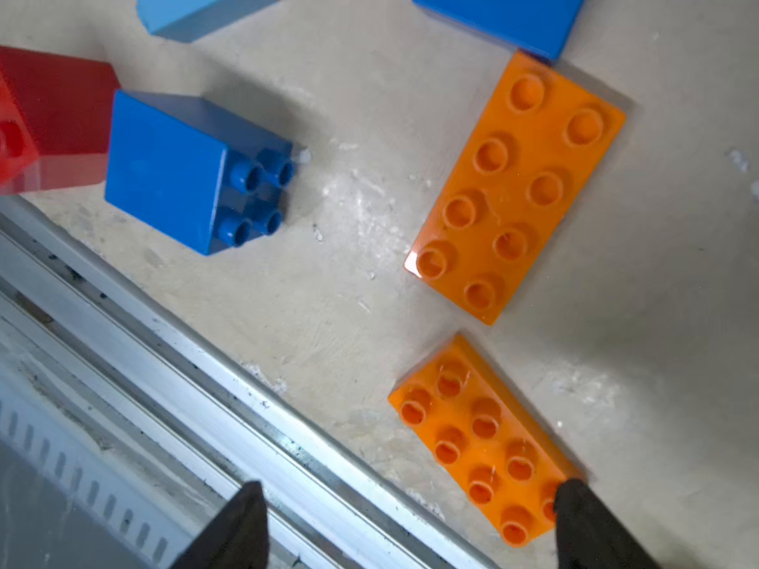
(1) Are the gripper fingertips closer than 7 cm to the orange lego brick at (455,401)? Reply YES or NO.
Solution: YES
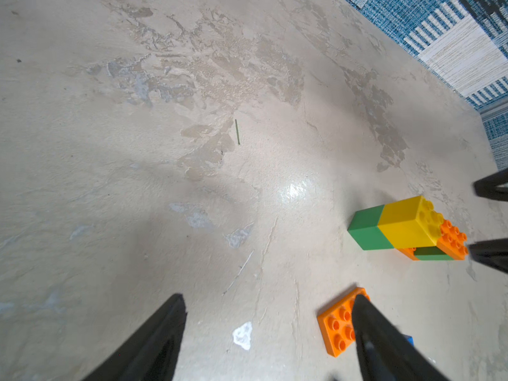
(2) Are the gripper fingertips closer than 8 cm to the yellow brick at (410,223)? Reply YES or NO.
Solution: NO
